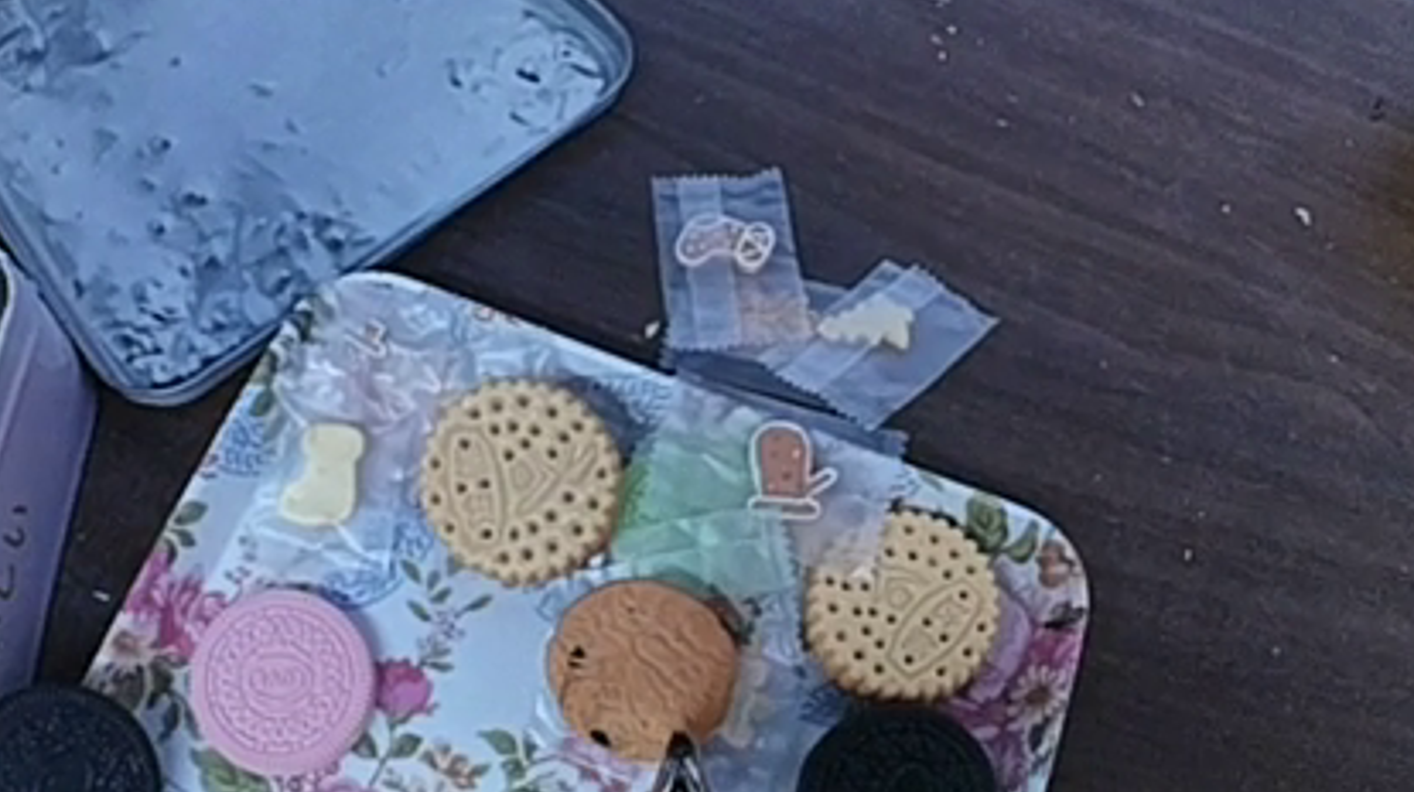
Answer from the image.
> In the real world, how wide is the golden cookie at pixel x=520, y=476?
4.6 centimetres
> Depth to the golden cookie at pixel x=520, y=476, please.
26.3 centimetres
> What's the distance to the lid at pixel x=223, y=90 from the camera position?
33.9 centimetres
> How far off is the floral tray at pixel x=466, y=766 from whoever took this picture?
24.4 centimetres
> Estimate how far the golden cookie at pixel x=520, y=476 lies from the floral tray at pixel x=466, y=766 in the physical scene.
6.9 centimetres
